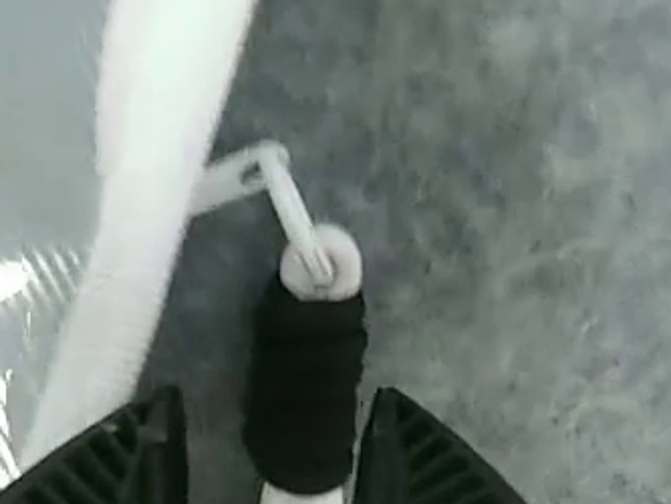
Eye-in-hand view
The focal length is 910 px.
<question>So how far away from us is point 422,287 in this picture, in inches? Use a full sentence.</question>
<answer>The range from the camera to point 422,287 is 6.3 in.</answer>
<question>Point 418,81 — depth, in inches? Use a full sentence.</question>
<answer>Point 418,81 is at a depth of 6.3 in.</answer>
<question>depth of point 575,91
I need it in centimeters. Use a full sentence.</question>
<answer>In camera coordinates, point 575,91 has a depth of 16.7 cm.</answer>
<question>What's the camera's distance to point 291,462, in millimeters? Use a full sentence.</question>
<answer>In camera coordinates, point 291,462 has a depth of 144 mm.</answer>
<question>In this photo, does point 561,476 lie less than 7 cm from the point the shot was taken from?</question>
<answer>nope</answer>
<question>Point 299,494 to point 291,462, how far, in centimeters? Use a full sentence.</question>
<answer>Measured in 3D, the distance from point 299,494 to point 291,462 is 0.6 cm.</answer>
